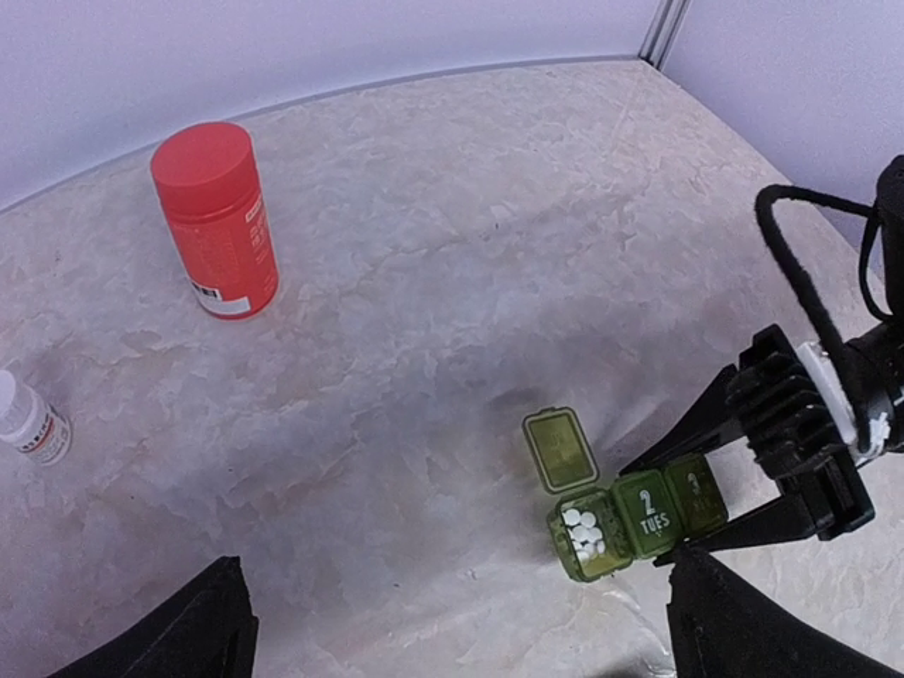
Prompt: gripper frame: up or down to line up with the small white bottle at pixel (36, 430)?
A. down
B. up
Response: A.

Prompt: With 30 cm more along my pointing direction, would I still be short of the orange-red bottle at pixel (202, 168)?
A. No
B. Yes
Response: A.

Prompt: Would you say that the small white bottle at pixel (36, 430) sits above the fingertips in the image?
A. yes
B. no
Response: A.

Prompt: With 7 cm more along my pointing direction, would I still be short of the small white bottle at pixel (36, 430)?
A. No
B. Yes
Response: B.

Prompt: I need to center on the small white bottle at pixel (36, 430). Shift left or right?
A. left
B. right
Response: A.

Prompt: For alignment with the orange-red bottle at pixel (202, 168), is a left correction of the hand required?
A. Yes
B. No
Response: A.

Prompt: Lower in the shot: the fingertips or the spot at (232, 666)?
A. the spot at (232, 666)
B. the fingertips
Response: A.

